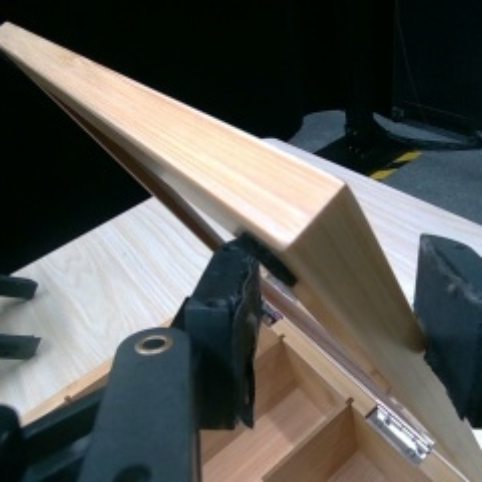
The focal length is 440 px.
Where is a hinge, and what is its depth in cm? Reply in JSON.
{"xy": [404, 436], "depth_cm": 24.2}
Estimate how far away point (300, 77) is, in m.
1.62
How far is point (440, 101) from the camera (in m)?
1.73
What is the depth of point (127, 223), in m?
0.59
